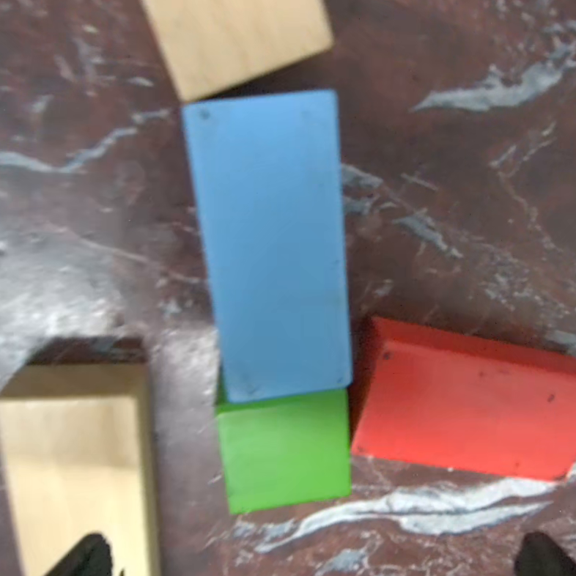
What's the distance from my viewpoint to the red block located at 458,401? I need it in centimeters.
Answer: ~11.9 cm
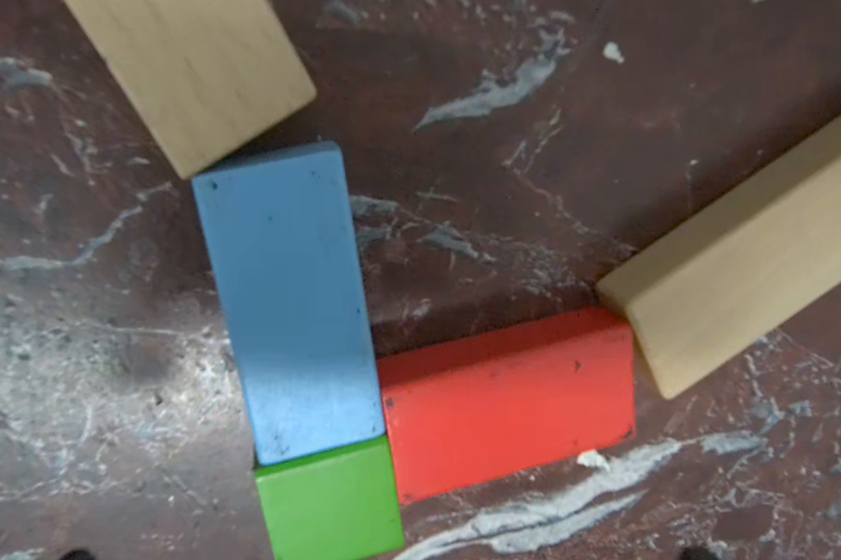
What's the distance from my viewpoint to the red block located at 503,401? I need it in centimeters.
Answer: ~13.4 cm
